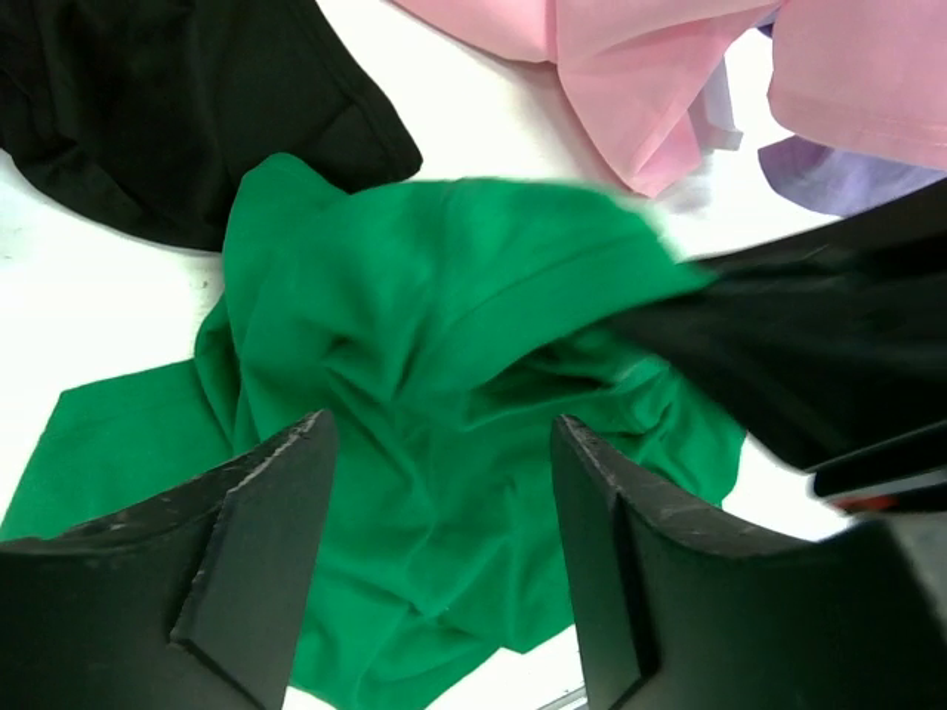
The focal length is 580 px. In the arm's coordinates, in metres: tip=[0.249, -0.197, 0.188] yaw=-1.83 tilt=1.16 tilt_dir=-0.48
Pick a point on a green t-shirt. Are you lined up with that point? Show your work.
Green t-shirt: pixel (429, 311)
Going straight down, the gripper lands at: (340, 449)
Offset right in the picture ≈ 0.003 m
Offset up in the picture ≈ 0.036 m
Picture right, in the arm's axes = (cos(yaw), sin(yaw)) = (cos(-1.83), sin(-1.83)) = (-0.256, -0.967)
Picture up, in the arm's axes = (-sin(yaw), cos(yaw)) = (0.967, -0.256)
Move = offset right × picture right + offset up × picture up = 0.003 × (-0.256, -0.967) + 0.036 × (0.967, -0.256) = (0.034, -0.012) m
Target = tip + move = (0.249, -0.197) + (0.034, -0.012) = (0.283, -0.209) m
Length of the move = √(0.034² + (-0.012)²) = 0.036 m
Lined up (within 0.02 m)? 0.036 ≥ 0.02, so no
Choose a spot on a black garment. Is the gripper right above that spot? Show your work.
Black garment: pixel (142, 104)
Going straight down, the gripper lands at: (340, 449)
Offset right in the picture ≈ -0.093 m
Offset up in the picture ≈ 0.164 m
Picture right, in the arm's axes = (cos(yaw), sin(yaw)) = (cos(-1.83), sin(-1.83)) = (-0.256, -0.967)
Picture up, in the arm's axes = (-sin(yaw), cos(yaw)) = (0.967, -0.256)
Move = offset right × picture right + offset up × picture up = -0.093 × (-0.256, -0.967) + 0.164 × (0.967, -0.256) = (0.182, 0.048) m
Target = tip + move = (0.249, -0.197) + (0.182, 0.048) = (0.431, -0.149) m
Length of the move = √(0.182² + 0.048²) = 0.188 m
Lined up (within 0.02 m)? 0.188 ≥ 0.02, so no
